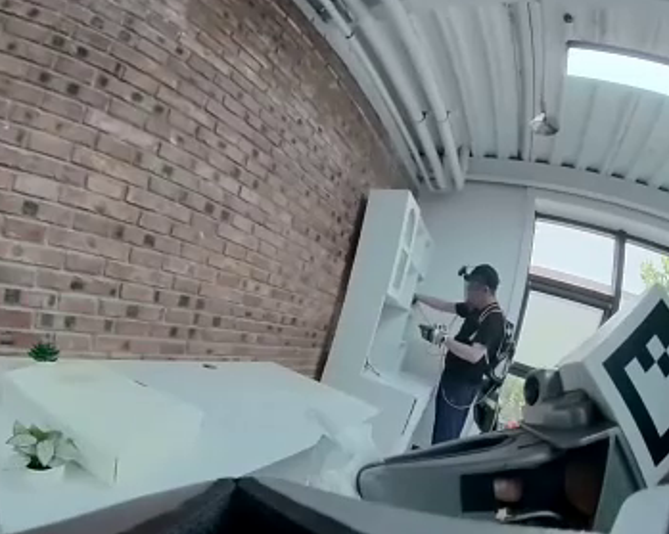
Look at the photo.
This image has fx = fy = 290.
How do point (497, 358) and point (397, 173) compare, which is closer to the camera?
Going with point (497, 358).

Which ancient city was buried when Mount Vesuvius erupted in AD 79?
Pompeii was buried by the eruption, along with nearby towns such as Herculaneum.

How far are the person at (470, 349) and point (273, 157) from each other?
I'd say 1.71 meters.

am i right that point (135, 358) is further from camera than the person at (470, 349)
no

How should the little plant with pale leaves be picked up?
Gently, by its pot

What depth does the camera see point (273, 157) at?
About 1.31 meters.

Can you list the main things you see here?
Brick wall, person, white cabinet, white table, small plants, windows, ceiling pipes, gripper

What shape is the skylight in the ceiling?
The part of it in view looks like a long rectangle.

